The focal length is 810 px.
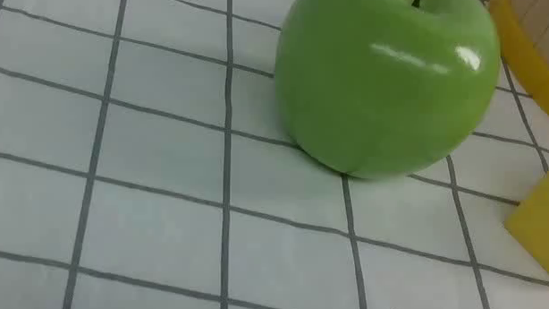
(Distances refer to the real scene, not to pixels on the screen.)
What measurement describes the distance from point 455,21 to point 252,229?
0.10 meters

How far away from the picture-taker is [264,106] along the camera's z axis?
1.094ft

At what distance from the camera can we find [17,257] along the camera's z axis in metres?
0.24

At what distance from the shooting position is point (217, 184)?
0.29 metres

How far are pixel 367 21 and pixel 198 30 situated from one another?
0.10m

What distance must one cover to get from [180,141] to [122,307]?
80 millimetres

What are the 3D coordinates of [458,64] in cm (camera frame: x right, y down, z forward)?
(6.1, -3.0, 28.4)

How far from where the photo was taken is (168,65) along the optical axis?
0.33 m

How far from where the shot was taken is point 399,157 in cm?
30.0

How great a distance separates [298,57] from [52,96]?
0.09 metres

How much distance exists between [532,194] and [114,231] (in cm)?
16.3

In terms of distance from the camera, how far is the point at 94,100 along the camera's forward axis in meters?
0.30

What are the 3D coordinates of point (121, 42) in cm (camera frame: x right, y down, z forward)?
(-6.3, -4.6, 32.9)

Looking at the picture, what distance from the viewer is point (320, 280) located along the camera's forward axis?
0.911 ft

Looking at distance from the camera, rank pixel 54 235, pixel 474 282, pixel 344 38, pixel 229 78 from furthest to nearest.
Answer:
pixel 229 78 > pixel 474 282 > pixel 344 38 > pixel 54 235

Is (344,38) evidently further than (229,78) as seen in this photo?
No

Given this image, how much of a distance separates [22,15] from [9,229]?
110 millimetres

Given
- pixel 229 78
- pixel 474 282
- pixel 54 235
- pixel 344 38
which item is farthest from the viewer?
pixel 229 78

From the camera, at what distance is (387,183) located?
1.074 ft

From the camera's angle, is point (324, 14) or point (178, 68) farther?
point (178, 68)

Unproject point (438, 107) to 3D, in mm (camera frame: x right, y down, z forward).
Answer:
(55, -16, 286)

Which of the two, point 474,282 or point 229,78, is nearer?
point 474,282

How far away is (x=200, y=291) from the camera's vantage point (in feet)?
0.84
